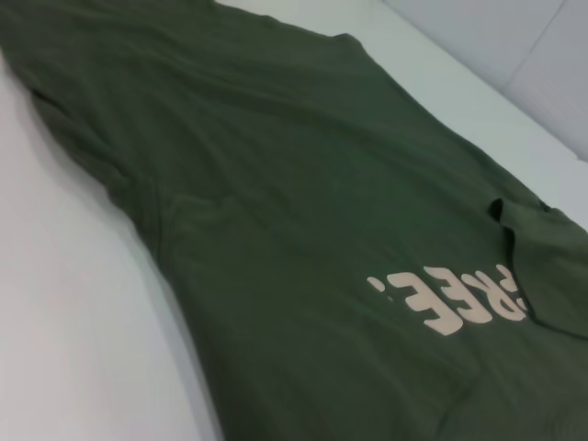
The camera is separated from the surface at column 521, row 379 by 350mm.
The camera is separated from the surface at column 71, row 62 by 421mm.
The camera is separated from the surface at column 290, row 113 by 525mm.
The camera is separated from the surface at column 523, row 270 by 465mm.
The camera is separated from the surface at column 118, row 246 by 294mm.
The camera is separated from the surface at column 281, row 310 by 303mm.
